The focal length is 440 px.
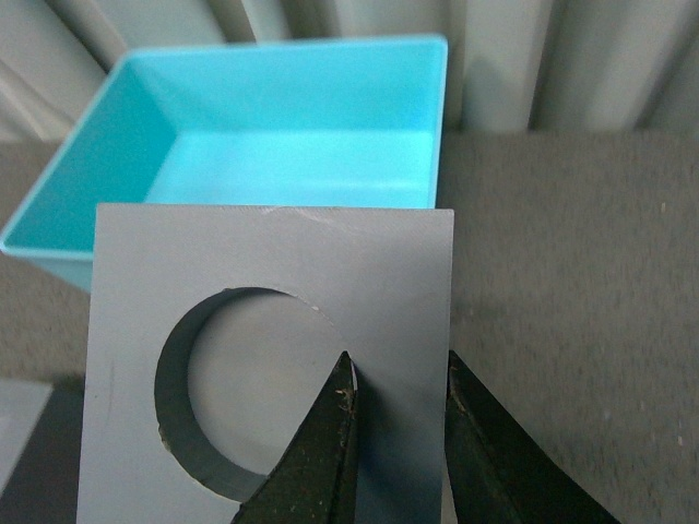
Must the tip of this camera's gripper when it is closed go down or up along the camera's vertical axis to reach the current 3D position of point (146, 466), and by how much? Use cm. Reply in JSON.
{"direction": "down", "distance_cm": 2.4}

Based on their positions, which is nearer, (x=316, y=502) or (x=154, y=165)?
(x=316, y=502)

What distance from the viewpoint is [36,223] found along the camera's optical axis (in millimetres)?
340

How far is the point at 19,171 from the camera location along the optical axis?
1.709 ft

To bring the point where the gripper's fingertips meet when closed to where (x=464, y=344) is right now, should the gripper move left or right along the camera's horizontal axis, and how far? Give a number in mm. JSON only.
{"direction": "right", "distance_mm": 78}

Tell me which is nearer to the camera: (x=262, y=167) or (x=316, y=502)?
(x=316, y=502)

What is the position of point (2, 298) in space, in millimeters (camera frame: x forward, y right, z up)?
(427, -345, -31)

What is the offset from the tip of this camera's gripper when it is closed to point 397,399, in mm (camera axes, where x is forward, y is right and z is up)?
(-9, 2, -5)

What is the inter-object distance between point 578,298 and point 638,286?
0.05 meters

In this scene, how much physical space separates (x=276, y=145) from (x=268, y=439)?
409 millimetres

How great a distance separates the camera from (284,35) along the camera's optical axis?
1.314 ft

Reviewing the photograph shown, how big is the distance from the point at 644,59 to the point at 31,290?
0.60 m

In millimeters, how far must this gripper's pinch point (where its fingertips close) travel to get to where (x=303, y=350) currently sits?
20

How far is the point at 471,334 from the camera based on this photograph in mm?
331

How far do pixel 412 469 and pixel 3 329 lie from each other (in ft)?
1.53

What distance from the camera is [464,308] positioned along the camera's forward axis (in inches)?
13.50

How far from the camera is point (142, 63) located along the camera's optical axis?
0.43 meters

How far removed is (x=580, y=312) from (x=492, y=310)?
6.4cm

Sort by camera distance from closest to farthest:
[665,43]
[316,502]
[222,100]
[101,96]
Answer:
[316,502], [665,43], [101,96], [222,100]

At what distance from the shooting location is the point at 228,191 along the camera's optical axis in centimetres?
44.9

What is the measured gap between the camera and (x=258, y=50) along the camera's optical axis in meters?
0.40

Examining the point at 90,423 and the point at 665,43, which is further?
the point at 665,43

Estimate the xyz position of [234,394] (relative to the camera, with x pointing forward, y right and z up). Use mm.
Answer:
(109, -29, -32)

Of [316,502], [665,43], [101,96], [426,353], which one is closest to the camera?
[316,502]

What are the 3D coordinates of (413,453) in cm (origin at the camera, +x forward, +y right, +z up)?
(9.1, 1.3, -3.9)

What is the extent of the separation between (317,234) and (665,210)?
0.38 meters

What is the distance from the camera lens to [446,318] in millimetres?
92
